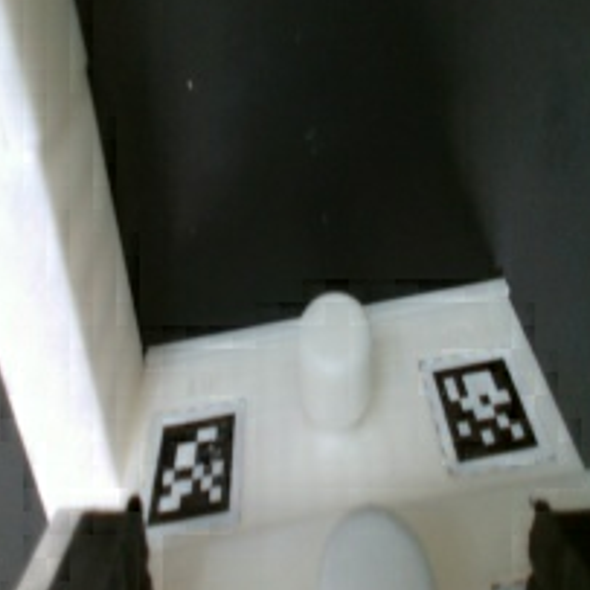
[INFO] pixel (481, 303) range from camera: 14.1 centimetres.
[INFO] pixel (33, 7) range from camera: 9.5 centimetres.
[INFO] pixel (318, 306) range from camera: 11.6 centimetres.
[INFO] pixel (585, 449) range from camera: 17.0 centimetres.
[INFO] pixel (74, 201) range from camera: 10.8 centimetres.
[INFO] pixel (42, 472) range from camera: 11.8 centimetres.
